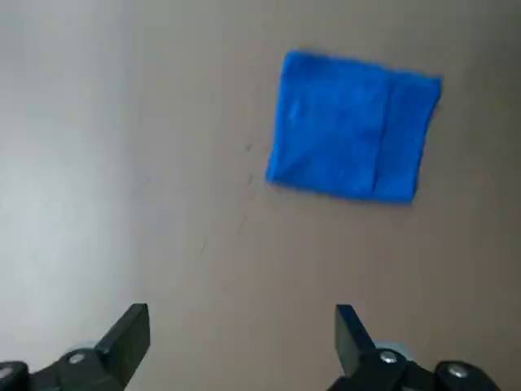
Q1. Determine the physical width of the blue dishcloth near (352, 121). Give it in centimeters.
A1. 17.0 cm

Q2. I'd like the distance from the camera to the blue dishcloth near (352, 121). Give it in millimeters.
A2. 343 mm

